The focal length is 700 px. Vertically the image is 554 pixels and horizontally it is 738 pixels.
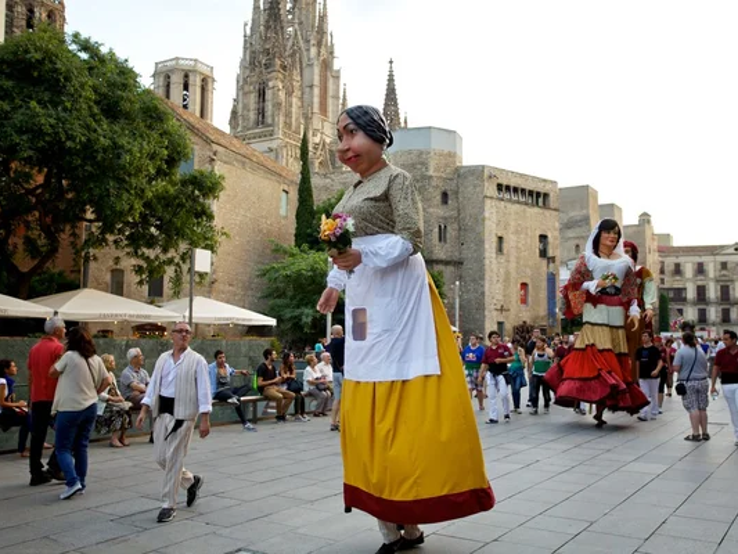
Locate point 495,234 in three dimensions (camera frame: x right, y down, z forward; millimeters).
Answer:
(10180, -3414, 56386)

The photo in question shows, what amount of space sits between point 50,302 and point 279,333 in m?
22.5

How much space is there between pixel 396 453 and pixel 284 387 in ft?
35.3

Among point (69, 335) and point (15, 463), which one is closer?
point (69, 335)

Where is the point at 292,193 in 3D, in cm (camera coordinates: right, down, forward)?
(-464, -510, 4270)

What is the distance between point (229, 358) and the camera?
20.3 m

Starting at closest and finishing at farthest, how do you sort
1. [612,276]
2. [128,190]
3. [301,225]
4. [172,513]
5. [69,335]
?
[172,513] < [69,335] < [612,276] < [128,190] < [301,225]

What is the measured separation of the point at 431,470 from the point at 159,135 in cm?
1726

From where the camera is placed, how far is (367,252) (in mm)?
4391

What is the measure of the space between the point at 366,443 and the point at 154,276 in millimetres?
19177

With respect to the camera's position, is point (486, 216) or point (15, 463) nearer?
point (15, 463)

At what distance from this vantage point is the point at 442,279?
54.8 meters

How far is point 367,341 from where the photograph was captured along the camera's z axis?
4563mm

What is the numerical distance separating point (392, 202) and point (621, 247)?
8.31m

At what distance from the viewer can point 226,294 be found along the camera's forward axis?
35894 millimetres

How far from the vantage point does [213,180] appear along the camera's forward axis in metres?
21.2

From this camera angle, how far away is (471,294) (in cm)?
5620

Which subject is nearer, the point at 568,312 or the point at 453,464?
the point at 453,464

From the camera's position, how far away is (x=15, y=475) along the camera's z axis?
811 cm

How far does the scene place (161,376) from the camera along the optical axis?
6365 mm

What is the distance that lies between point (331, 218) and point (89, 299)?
49.0 ft

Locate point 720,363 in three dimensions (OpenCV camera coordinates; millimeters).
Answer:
(4927, 1212, 9733)

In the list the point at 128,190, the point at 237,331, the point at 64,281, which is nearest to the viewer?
the point at 128,190
